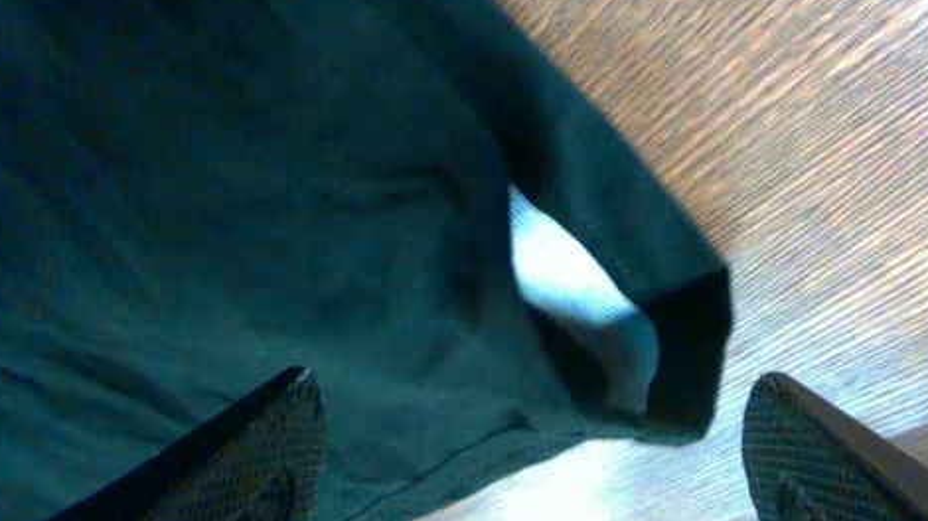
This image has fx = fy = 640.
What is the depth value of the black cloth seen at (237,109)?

0.15 m

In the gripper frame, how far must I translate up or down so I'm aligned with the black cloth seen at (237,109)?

up by 0.02 m

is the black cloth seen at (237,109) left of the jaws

yes

